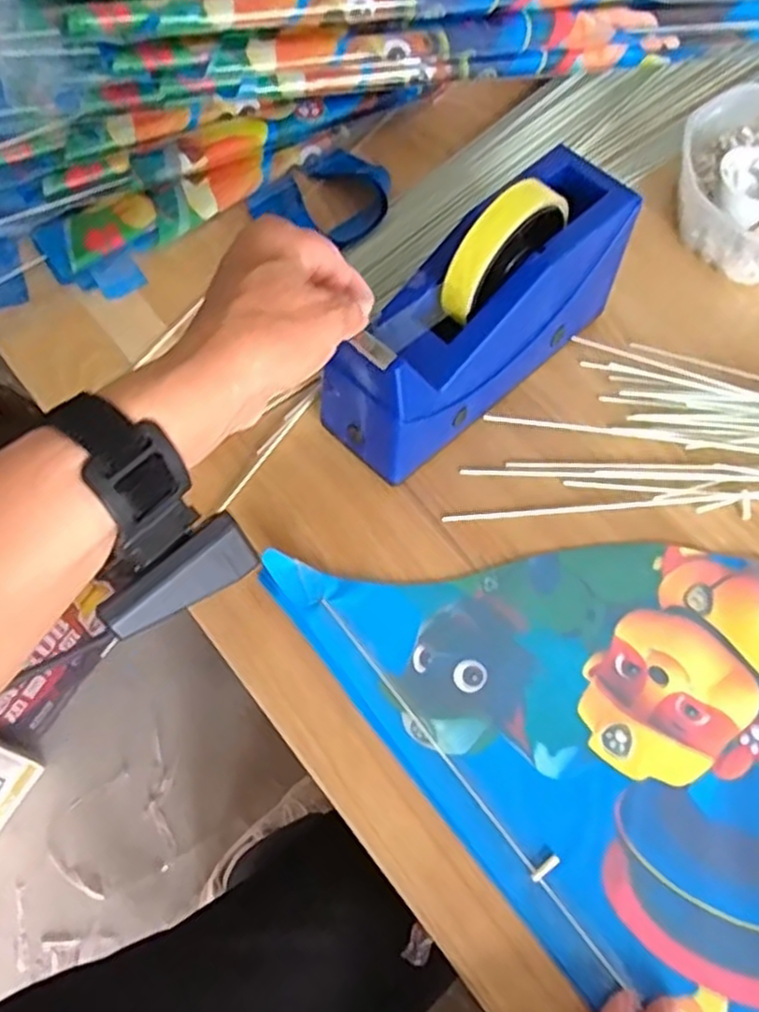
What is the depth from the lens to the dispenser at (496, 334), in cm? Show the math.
Edge pixels: (336, 439), (628, 186)
Real size parallel to the image plane ≈ 22.6 cm
Apparent size = √((628 - 336)² + (439 - 186)²) = 386 px
Focal length ≈ 740 px
Depth = focal length · real size / apparent size = 740 · 22.6 / 386 = 43.3 cm
